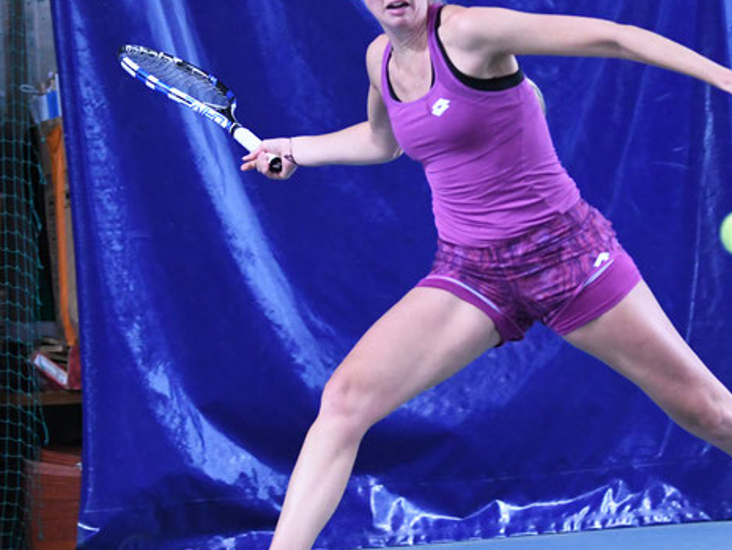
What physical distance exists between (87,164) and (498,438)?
5.99 ft

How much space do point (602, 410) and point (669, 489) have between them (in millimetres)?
380

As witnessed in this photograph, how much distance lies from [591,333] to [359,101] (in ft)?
17.0

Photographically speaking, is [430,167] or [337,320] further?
[337,320]

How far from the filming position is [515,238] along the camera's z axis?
364 inches

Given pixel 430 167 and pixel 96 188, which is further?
pixel 96 188

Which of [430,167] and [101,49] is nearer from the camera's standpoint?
[430,167]

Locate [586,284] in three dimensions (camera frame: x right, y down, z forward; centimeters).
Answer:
(49, 2, 927)

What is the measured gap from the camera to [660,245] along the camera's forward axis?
48.4ft

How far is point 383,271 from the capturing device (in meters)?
14.5

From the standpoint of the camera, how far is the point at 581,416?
14726 mm

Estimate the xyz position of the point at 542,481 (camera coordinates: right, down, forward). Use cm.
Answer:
(63, 73, 1467)

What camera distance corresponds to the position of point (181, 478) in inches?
554

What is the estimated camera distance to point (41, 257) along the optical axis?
15186 millimetres

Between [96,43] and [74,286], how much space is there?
948 mm

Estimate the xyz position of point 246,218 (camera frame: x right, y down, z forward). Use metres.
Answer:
(-0.41, -0.19, 14.22)

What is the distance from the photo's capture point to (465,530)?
14.5m

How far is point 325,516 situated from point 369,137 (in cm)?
132

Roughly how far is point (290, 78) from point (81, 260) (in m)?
1.07

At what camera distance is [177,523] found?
14.1 m

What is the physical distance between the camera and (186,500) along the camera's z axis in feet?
46.3
